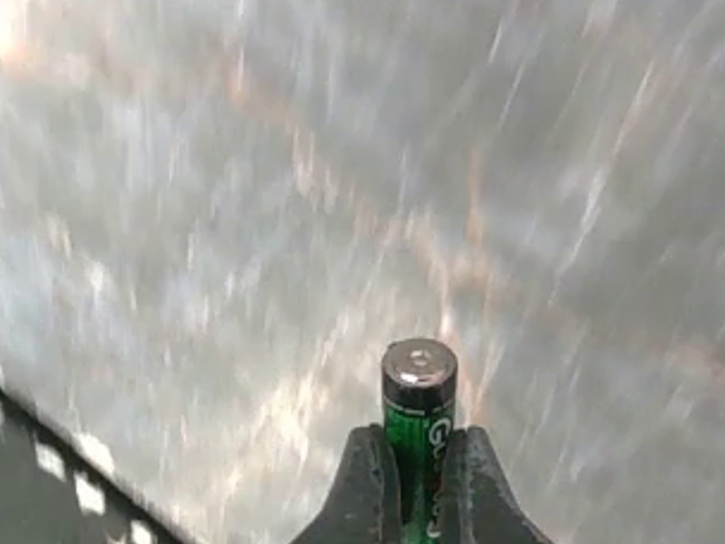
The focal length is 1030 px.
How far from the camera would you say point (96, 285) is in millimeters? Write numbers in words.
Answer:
two hundred forty millimetres
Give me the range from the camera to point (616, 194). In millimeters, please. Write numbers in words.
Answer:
two hundred twenty-two millimetres
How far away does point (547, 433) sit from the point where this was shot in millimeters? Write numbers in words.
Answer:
two hundred thirty-nine millimetres
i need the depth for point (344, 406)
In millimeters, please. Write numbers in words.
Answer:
two hundred forty-three millimetres
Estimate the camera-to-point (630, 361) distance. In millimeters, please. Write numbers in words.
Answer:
two hundred thirty-two millimetres
